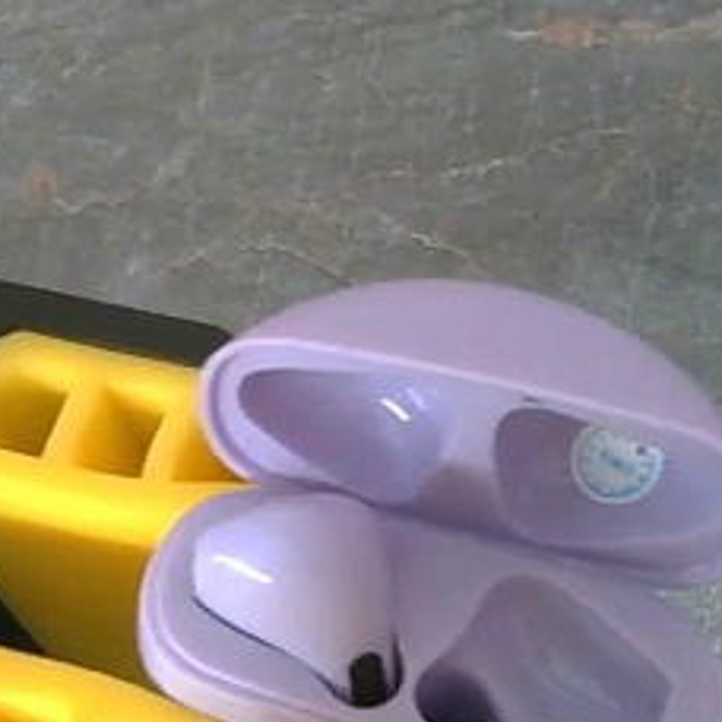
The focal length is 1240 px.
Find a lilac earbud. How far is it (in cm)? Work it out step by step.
Location: (292, 568)
Endpoints: (213, 616), (386, 594)
Size in pixels = √((386 - 213)² + (616 - 594)²) = 174 px
Actual size ≈ 1.4 cm
Depth = focal length × actual size / size in pixels = 1240 × 1.4 / 174 = 10.0 cm
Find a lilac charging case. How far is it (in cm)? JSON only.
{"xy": [546, 473], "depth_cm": 10.4}
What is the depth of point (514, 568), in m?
0.10
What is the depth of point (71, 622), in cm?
13.8
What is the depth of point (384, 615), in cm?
10.1
